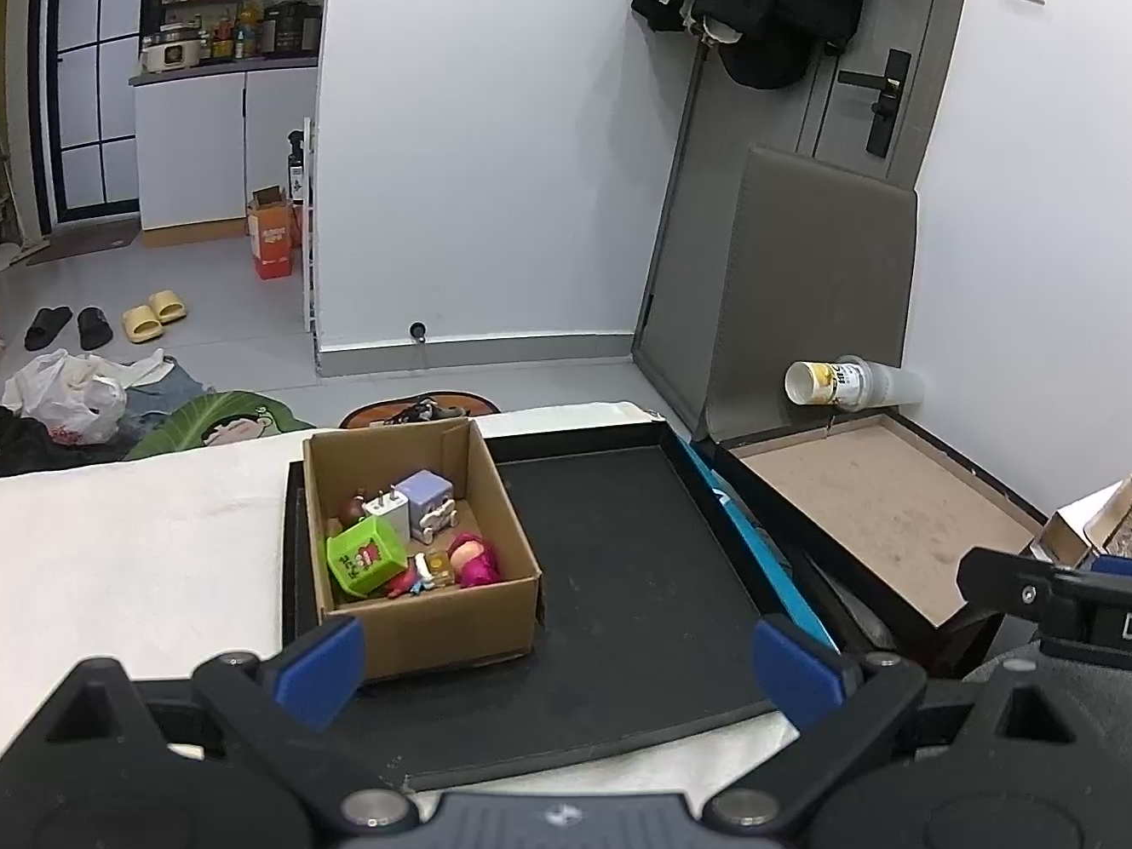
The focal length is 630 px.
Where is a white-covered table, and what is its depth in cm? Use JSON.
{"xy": [75, 535], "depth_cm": 51.4}
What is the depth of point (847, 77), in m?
0.963
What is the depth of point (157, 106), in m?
1.858
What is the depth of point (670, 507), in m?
0.677
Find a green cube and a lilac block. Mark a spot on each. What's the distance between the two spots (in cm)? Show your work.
Green cube: pixel (366, 556), depth ~ 49.9 cm
Lilac block: pixel (430, 492), depth ~ 57.1 cm
Difference across the image ~ 6.4 cm
Depth difference = 57.1 - 49.9 = 7.2 cm
Straight-line distance = sqrt(difference across the image**2 + depth difference**2) = sqrt(6.4**2 + 7.2**2) = 9.6 cm
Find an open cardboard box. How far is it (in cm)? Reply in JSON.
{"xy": [433, 637], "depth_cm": 44.0}
